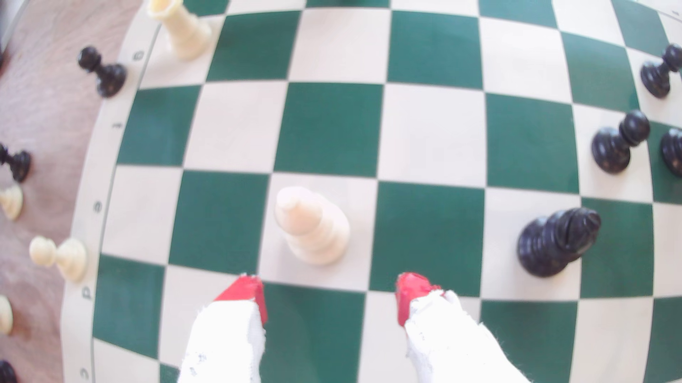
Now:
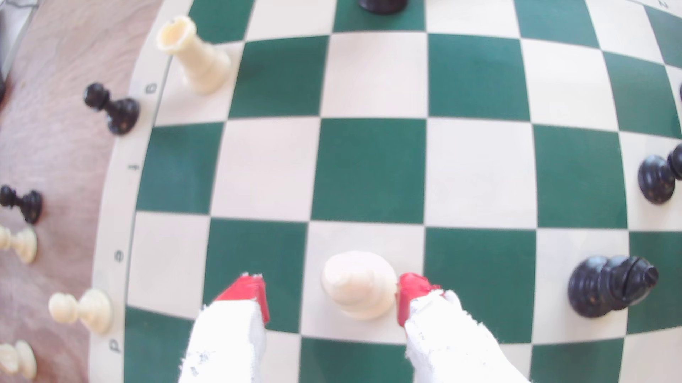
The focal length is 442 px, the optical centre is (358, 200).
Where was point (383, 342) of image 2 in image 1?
[334, 287]
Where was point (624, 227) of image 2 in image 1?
[576, 192]
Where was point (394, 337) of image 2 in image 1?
[346, 283]
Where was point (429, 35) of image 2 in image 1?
[393, 12]
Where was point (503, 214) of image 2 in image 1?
[453, 172]
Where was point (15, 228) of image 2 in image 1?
[4, 185]
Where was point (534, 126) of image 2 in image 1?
[487, 94]
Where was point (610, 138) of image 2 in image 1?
[563, 110]
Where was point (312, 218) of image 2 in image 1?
[275, 170]
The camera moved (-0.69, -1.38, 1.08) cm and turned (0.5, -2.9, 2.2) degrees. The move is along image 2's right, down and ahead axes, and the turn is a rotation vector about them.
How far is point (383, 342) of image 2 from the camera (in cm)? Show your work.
In image 1: (334, 287)
Lens distortion: too large to triangulate
Depth by eye ≈ 12.6 cm
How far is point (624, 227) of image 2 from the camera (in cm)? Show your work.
In image 1: (576, 192)
Lens distortion: too large to triangulate
Depth by eye ≈ 12.2 cm
